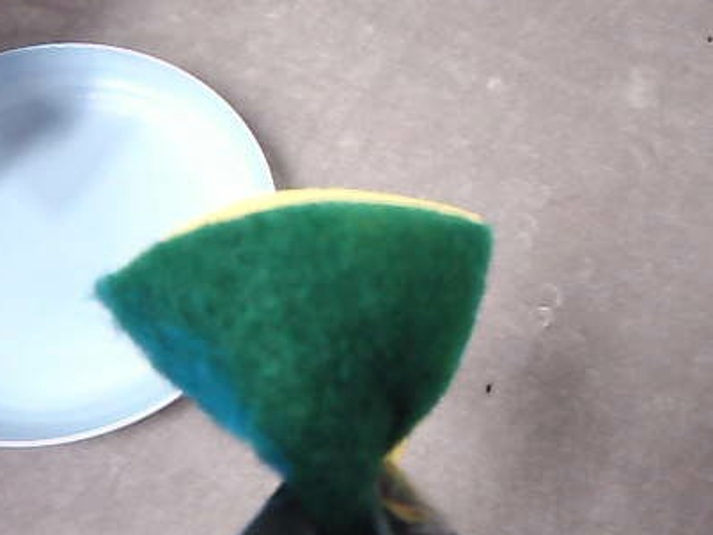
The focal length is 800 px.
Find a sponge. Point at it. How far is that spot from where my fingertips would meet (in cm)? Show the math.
Where the fingertips would meet: at (343, 477), depth ≈ 13.4 cm
Sponge: at (307, 312), depth ≈ 10.0 cm
Ahead = object depth - fingertip depth = 10.0 - 13.4 = -3.4 cm
Right of the fingertips ≈ -0.4 cm
Down from the fingertips ≈ -2.7 cm
Distance = √(ahead² + right² + down²) = √((-3.4)² + (-0.4)² + (-2.7)²) = 4.4 cm
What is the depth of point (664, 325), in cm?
37.4
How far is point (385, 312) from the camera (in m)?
0.104
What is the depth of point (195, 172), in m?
0.390
